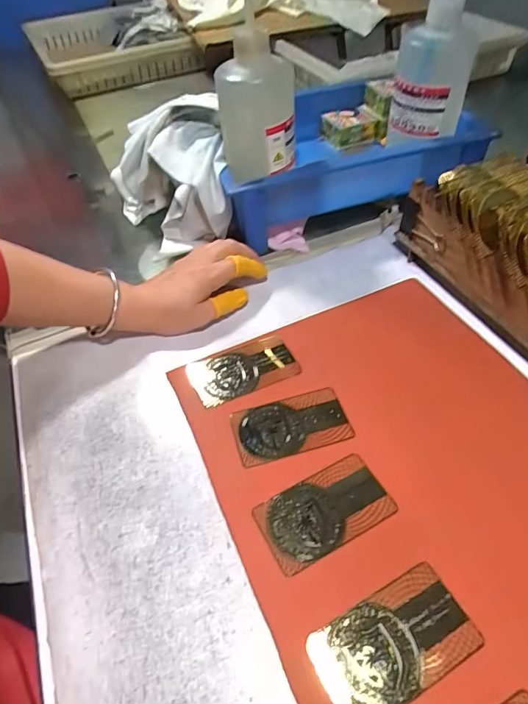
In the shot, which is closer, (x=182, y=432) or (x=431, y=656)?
(x=431, y=656)

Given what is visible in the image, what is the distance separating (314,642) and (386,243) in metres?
0.383

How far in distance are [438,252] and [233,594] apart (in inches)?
13.64

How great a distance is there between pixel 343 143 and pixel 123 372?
416 millimetres

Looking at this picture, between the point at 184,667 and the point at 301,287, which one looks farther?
the point at 301,287

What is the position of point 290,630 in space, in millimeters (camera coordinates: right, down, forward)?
(15, 157, 252)

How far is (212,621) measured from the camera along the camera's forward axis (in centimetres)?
26.3

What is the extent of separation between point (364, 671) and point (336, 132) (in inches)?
22.41

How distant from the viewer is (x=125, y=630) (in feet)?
0.857

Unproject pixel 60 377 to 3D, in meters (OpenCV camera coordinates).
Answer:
(-0.183, 0.023, 0.397)

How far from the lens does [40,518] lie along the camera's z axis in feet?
1.002

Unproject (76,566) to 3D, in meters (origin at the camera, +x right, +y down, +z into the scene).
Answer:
(-0.121, 0.138, 0.286)

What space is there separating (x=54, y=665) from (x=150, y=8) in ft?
4.363

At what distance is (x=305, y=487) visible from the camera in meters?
0.305

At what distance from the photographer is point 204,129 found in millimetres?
497

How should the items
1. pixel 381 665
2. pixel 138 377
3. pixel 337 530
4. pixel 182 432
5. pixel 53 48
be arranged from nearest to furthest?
pixel 381 665 → pixel 337 530 → pixel 182 432 → pixel 138 377 → pixel 53 48

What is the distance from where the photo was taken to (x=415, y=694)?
0.229 meters

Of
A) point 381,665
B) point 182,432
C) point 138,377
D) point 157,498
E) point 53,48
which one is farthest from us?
point 53,48

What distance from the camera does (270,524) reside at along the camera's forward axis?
0.948ft

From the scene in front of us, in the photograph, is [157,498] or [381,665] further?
[157,498]

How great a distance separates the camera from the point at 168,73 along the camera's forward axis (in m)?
0.894

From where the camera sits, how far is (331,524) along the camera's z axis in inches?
11.28

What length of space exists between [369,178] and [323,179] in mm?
56
